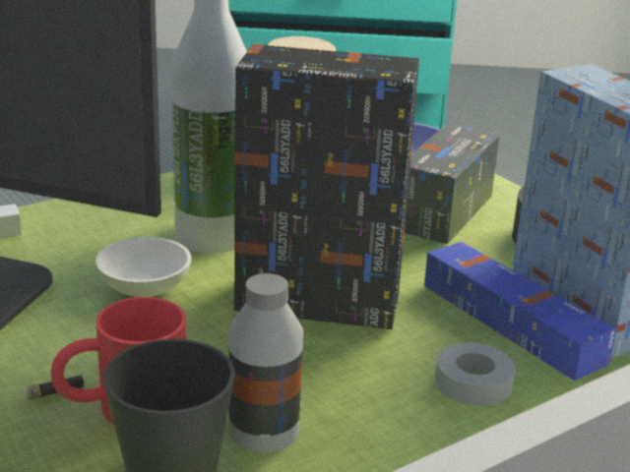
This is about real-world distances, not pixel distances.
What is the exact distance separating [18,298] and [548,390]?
47.1cm

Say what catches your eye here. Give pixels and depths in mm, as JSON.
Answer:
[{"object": "battery", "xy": [49, 389], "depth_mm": 839}, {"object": "box", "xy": [324, 178], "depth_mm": 894}]

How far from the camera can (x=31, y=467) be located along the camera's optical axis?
0.767 metres

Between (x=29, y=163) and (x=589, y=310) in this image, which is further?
(x=589, y=310)

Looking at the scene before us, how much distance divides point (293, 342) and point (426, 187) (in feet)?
1.223

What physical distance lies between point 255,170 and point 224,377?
22.1 centimetres

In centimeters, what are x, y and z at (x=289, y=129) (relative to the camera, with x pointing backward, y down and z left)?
(-87.9, -8.8, 2.1)

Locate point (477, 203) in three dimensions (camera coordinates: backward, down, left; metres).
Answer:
(-1.165, -0.036, -0.178)

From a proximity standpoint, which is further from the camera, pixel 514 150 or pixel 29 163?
pixel 514 150

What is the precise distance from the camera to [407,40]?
2595 millimetres

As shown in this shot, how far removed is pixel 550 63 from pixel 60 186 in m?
3.746

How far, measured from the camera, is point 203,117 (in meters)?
0.999

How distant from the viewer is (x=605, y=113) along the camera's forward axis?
87.3cm

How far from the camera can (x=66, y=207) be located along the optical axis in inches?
45.02

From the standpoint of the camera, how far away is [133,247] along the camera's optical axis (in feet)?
3.358

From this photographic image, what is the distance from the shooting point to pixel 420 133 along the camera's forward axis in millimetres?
1317

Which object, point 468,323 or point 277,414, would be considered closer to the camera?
point 277,414

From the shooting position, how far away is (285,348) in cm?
75.5
